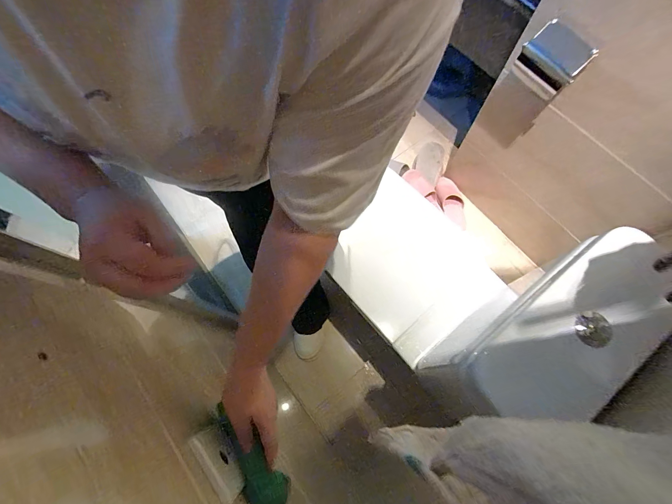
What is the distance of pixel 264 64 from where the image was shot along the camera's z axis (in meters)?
0.191

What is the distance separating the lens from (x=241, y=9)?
6.61 inches

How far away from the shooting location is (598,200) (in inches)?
33.26

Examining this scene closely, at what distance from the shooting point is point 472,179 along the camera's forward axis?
1.182 m

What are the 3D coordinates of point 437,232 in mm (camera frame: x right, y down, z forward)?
(271, -51, 850)

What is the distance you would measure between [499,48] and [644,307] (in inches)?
29.53

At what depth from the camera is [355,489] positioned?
38.77 inches

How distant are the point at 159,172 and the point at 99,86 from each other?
94 mm

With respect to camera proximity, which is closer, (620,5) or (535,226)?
(620,5)

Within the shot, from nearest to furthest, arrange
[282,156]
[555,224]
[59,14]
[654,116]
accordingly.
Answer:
[59,14]
[282,156]
[654,116]
[555,224]

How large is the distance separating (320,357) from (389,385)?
0.886ft

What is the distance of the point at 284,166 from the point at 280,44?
0.112 metres

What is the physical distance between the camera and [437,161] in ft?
4.109

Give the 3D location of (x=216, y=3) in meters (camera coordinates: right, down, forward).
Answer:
(-0.063, -0.131, 0.169)

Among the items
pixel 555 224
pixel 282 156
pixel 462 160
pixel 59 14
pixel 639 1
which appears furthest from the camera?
pixel 462 160

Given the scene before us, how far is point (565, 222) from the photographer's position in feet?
3.280

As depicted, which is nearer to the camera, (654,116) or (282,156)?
(282,156)

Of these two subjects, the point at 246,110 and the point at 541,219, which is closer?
the point at 246,110

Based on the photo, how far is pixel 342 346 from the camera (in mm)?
1181

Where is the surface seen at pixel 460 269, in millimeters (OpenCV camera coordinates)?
(320, 45, 820)

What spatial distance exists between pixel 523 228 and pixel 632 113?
66.2 centimetres

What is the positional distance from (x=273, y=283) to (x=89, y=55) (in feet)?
0.918

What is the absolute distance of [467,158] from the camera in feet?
3.858
